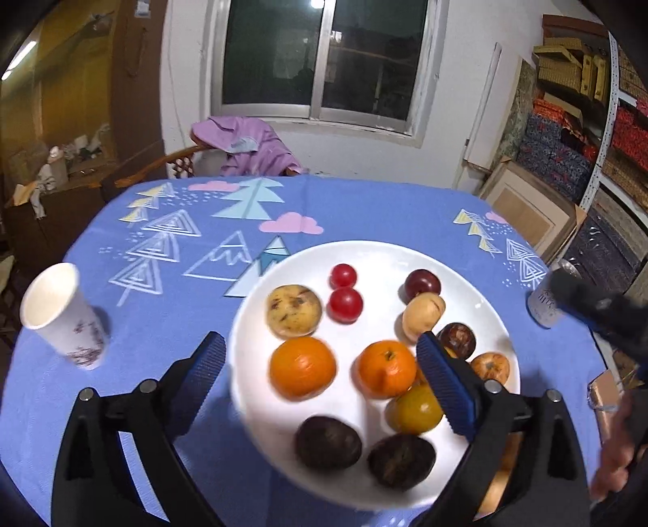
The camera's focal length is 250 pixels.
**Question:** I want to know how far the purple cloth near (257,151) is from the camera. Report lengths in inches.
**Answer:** approx. 33.1 inches

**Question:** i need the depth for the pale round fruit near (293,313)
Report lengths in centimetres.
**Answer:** approx. 18.1 centimetres

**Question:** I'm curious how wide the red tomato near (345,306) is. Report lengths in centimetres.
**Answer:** approx. 3.0 centimetres

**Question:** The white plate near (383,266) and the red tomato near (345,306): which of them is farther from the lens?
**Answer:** the white plate

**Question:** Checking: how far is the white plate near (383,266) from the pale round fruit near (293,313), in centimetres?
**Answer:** approx. 12.9 centimetres

